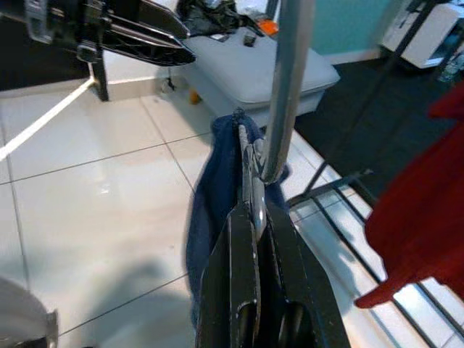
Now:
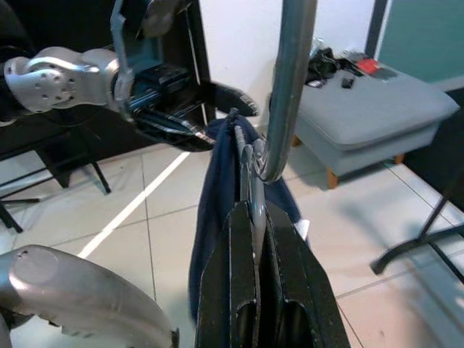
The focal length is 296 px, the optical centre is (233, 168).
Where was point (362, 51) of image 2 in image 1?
[264, 11]
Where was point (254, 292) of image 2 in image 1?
on the gripper
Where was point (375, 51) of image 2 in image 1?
[274, 13]
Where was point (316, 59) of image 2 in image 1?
[220, 11]
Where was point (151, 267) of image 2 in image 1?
[19, 238]
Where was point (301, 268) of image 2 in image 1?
on the gripper
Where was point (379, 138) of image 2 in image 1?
hidden
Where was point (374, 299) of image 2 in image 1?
hidden
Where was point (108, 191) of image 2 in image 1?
out of view
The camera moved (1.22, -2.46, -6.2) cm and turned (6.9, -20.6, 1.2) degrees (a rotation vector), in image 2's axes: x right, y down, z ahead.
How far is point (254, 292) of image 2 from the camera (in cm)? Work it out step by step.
In image 1: it moves with the camera, so can't triangulate
Depth: about 6.4 cm
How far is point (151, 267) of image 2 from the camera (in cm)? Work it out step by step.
In image 1: (19, 238)
Lens distortion: small
Without the rotation = (19, 238) rotated by (-6.9, 20.6, -1.2) degrees = (150, 265)
Disparity in y = 265 - 267 = -2 px, too small to triangulate
Depth: about 102.6 cm
